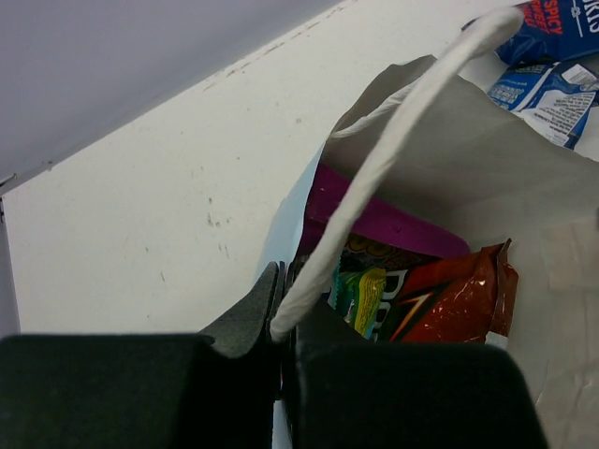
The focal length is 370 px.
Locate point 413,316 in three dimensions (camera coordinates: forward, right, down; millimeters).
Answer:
(254, 75, 62)

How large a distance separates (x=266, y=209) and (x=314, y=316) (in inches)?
15.32

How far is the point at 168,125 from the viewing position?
0.558 meters

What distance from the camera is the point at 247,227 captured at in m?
0.469

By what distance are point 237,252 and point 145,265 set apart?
5.11 inches

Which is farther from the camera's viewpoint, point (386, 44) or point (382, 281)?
point (386, 44)

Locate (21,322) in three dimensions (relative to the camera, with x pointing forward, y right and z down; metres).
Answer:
(0.493, -0.388, 0.130)

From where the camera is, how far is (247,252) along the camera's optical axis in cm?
45.7

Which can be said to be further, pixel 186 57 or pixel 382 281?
pixel 186 57

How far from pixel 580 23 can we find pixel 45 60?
667 mm

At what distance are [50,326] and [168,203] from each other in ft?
0.741

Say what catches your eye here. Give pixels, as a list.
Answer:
- thin white loop handle (393,150)

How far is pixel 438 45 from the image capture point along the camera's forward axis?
1.652 feet

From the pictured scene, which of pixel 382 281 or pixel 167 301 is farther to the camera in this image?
pixel 167 301

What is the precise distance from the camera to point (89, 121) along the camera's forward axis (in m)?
0.587

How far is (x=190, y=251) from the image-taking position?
47.5cm

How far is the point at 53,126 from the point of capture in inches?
22.45

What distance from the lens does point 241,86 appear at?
55.4 centimetres
